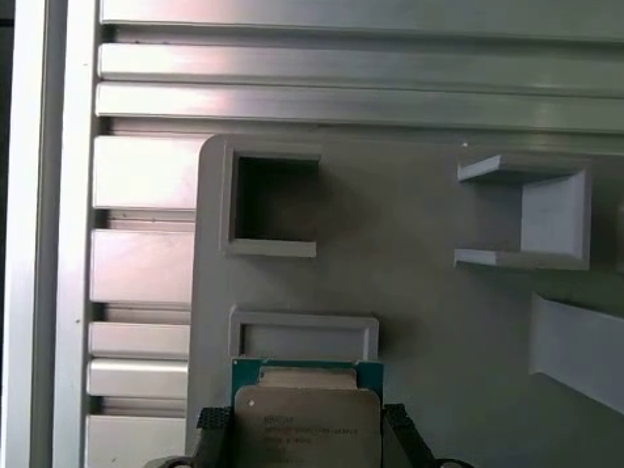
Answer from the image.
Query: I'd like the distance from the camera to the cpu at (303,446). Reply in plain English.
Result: 14.9 centimeters or so.
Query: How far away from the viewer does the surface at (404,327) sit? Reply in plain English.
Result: 21.9 centimeters, roughly.
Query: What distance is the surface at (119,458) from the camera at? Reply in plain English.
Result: It's 21.8 centimeters away.
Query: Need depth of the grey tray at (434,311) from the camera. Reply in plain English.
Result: The camera is 22.0 centimeters from the grey tray at (434,311).
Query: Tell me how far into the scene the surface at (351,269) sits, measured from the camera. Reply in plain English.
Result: Looks like 21.7 centimeters.
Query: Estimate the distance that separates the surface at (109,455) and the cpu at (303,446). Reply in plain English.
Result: Approximately 11.4 centimeters.
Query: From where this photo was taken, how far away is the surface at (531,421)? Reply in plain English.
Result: Its depth is about 22.3 centimeters.
